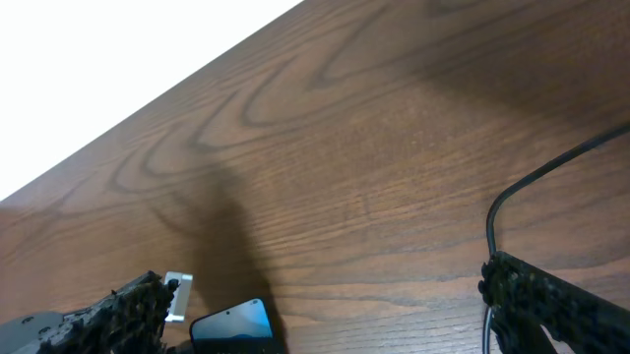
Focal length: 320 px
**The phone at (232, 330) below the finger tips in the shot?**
yes

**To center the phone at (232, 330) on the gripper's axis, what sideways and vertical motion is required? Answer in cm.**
8.0 left / 20.3 down

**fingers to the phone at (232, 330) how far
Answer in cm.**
26.6

